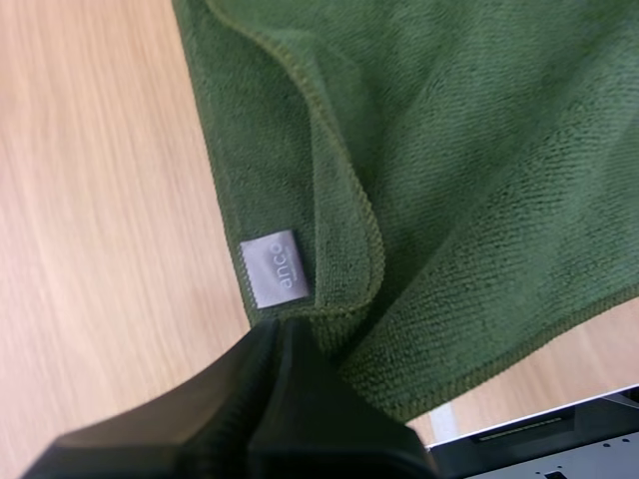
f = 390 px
What's the grasp width for the grey label (centimeters)? Number only.
2.5
How far away does the grey label sit from the point where this was shot (centimeters)? Number only.
18.0
In this picture, how far from the camera is the towel (centimeters)? Number only.
19.1
I'd like to know the distance between the grey label at [275, 268] and the towel at [449, 151]. (in centimeters) Number only.
10.2
